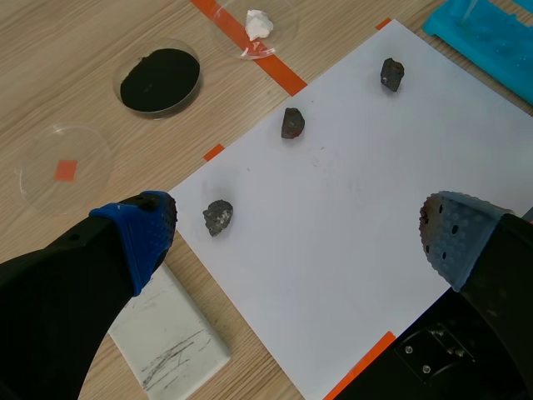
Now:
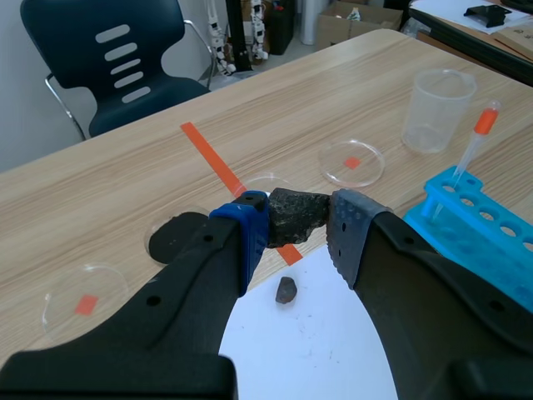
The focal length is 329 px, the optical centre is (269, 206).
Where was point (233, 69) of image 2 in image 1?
out of view
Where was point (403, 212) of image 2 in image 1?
[426, 16]
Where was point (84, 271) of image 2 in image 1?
[52, 134]
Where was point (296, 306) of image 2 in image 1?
[306, 140]
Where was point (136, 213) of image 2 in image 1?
[97, 60]
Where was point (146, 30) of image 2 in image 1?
out of view
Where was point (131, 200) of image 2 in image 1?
[85, 44]
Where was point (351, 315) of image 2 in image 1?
[369, 141]
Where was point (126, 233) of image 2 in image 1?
[90, 85]
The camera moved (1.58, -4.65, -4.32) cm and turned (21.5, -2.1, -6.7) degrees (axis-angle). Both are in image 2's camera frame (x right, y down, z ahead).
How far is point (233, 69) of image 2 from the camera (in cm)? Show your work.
Same point in image 1: out of view, so can't triangulate
Depth ≈ 193.0 cm
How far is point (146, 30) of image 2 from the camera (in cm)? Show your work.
Same point in image 1: out of view, so can't triangulate
Depth ≈ 105.7 cm
